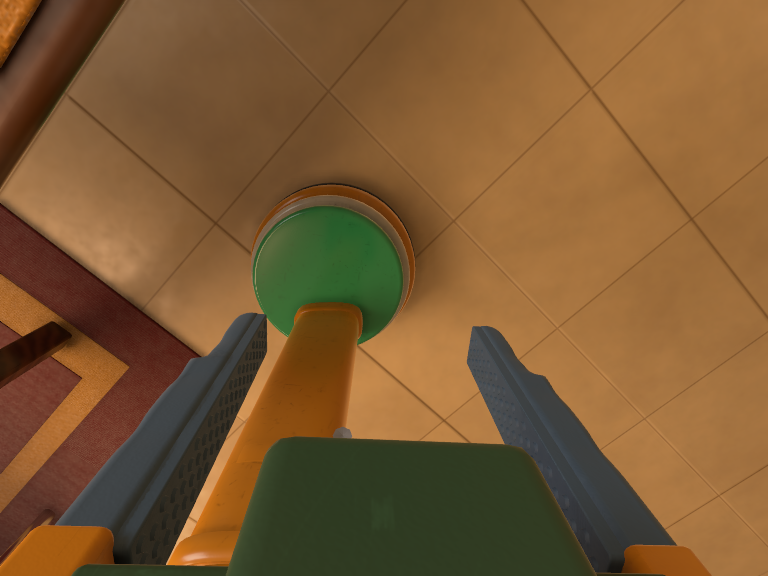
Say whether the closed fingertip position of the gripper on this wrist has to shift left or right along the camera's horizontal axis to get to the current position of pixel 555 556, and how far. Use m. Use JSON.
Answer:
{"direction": "right", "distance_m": 0.020}

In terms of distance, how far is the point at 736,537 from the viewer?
1495 millimetres

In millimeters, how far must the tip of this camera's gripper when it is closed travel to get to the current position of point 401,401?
1186

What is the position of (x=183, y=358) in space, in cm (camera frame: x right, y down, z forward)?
(-59.5, 20.9, 123.7)

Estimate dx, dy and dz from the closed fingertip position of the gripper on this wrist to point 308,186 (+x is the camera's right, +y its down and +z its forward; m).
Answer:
(-0.181, -0.272, 0.866)

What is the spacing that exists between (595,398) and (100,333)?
1500mm

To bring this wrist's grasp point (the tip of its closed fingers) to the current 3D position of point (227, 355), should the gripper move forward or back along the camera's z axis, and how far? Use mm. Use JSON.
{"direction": "back", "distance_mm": 40}

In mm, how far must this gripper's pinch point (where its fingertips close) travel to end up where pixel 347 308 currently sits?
787

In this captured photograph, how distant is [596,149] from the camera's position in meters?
1.056

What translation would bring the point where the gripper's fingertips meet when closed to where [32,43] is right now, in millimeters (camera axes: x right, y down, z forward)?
(-269, -212, 159)

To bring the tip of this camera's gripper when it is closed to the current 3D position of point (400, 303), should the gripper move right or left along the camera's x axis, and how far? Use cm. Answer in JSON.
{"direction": "right", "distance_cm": 4.6}

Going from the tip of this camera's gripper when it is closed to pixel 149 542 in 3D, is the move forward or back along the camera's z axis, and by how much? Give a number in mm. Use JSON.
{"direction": "back", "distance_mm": 93}

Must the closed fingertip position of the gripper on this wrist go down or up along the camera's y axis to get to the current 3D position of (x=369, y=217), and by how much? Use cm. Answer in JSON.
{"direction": "up", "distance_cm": 18.1}

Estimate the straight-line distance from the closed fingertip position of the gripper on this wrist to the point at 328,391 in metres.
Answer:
0.504

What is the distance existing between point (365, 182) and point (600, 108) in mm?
606

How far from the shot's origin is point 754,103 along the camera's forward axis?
1.021 metres

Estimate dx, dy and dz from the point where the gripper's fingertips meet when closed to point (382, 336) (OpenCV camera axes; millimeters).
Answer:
(1, 123, 1062)

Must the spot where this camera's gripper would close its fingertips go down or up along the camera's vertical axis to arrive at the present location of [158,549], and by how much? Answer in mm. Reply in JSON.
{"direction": "down", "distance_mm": 28}

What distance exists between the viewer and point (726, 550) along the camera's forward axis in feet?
4.975

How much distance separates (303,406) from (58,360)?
1056 mm
